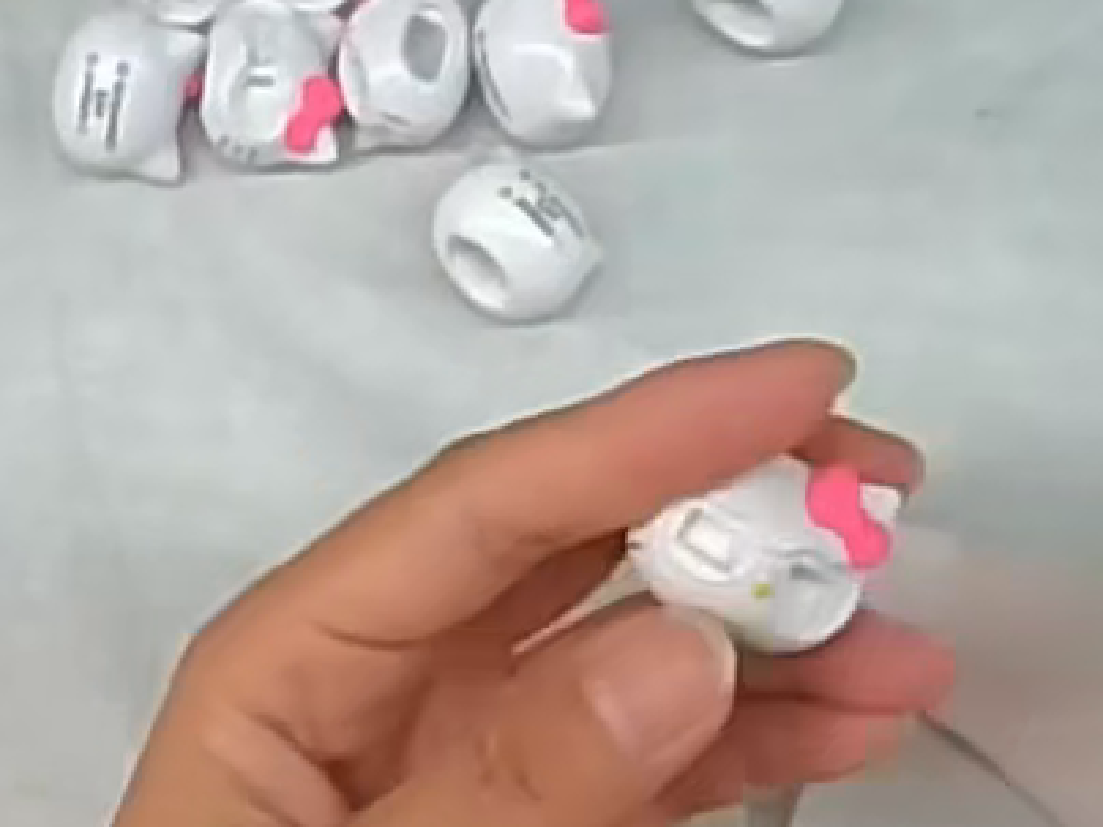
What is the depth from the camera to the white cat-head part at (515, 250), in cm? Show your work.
Edges: (450, 182), (573, 304)
Actual size across the line of sight ≈ 2.7 cm
Apparent size = √((573 - 450)² + (304 - 182)²) = 173 px
Focal length ≈ 1900 px
Distance = focal length × actual size / apparent size = 1900 × 2.7 / 173 = 29.7 cm
